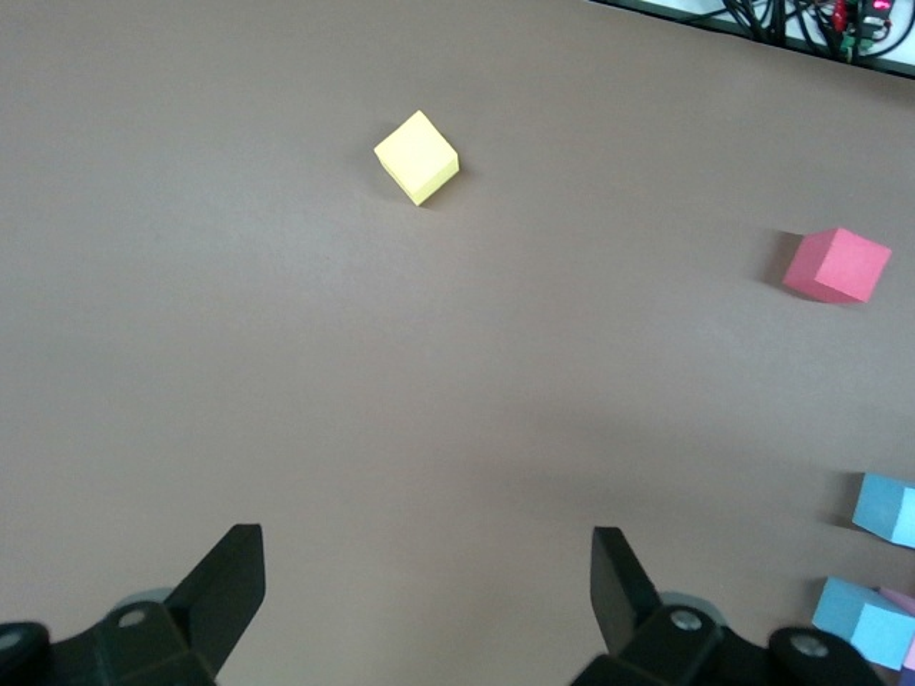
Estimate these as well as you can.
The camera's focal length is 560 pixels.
### Suppose a camera move to centre the light blue block @ <884, 510> is too small. Which side of centre will the light blue block @ <884, 510> still be on, left or right?
right

### If the robot finishes with the cube @ <421, 160> and moves on to the light blue block @ <884, 510>, is its sideways motion in the image to the right or left?
right

### Which direction, left or right from the camera's perspective, does the pink block @ <837, 265> travel if someone pushes it directly away from the cube @ <421, 160>?
right

### If this photo were rotated 90 degrees counterclockwise, would the pink block @ <837, 265> end up nearer the bottom or top?
top

